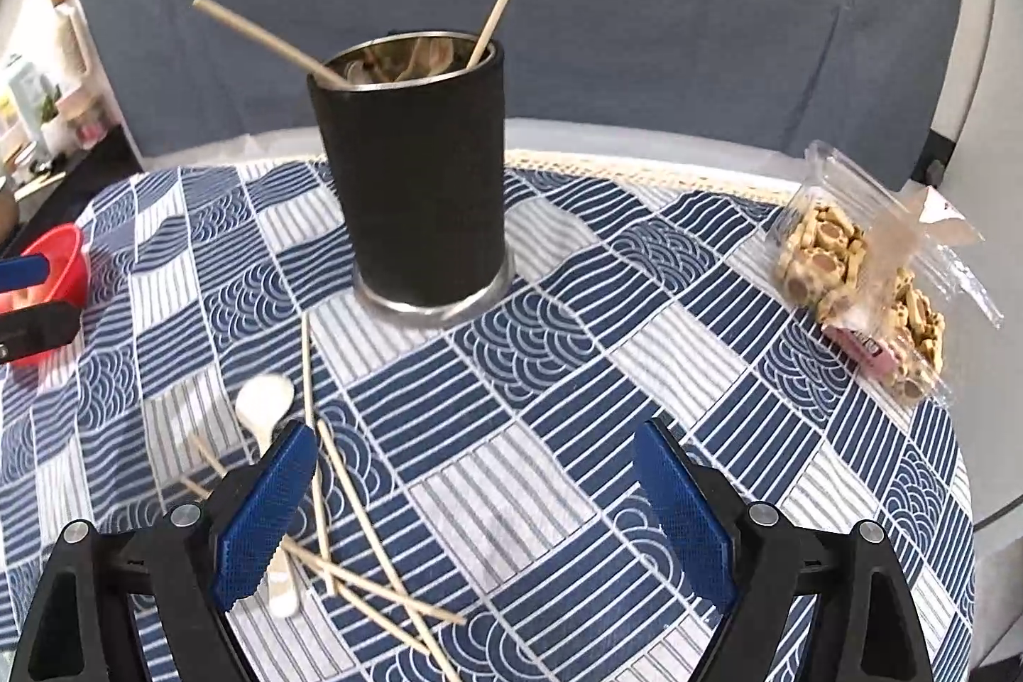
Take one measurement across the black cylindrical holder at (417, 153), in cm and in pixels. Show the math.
Actual size ≈ 9.4 cm
Edges: (335, 182), (501, 175)
Size in pixels = √((501 - 335)² + (182 - 175)²) = 166 px
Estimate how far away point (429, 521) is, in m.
0.207
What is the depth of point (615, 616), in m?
0.167
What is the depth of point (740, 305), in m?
0.284
